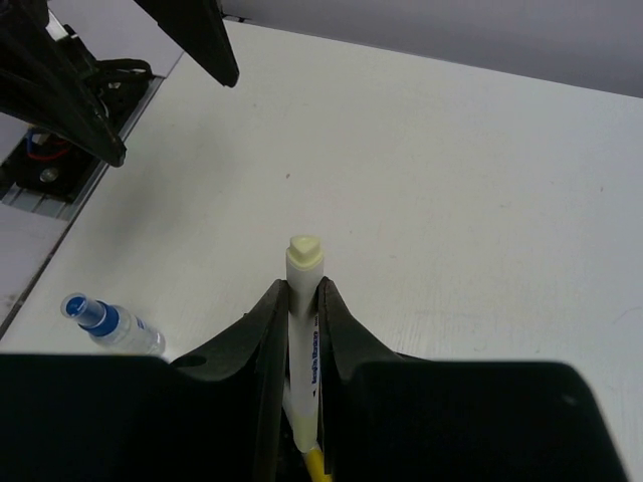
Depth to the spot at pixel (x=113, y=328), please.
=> 284 millimeters from the camera.
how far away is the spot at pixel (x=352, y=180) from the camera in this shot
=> 458 millimeters.
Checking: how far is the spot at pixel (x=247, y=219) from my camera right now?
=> The camera is 432 millimeters from the spot at pixel (x=247, y=219).
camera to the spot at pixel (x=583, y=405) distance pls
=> It's roughly 32 millimeters from the lens.
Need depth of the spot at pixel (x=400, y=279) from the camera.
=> Looks like 404 millimeters.
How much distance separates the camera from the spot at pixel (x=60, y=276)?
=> Estimated at 399 millimeters.
